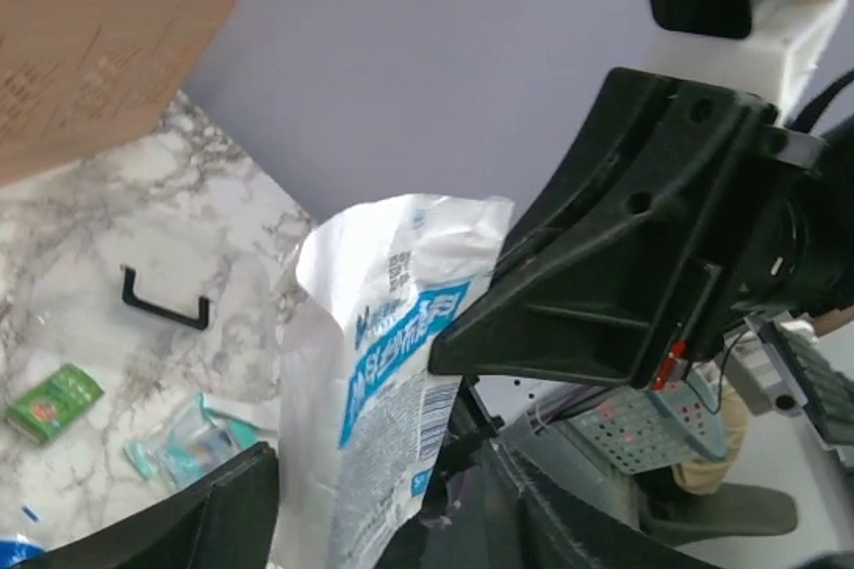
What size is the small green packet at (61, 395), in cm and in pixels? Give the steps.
True size ~ 5.8 cm
Edges: (22, 430), (87, 373)
Apparent size = sqrt((87 - 22)**2 + (430 - 373)**2) = 86 px
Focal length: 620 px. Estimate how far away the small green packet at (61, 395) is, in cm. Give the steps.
Distance from the camera = focal length * true size / apparent size = 620 * 5.8 / 86 = 41.8 cm
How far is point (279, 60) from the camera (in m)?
0.713
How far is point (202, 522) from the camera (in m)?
0.095
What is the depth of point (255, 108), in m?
0.755
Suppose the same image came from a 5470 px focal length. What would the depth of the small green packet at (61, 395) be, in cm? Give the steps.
Distance from the camera = focal length * true size / apparent size = 5470 * 5.8 / 86 = 368.9 cm
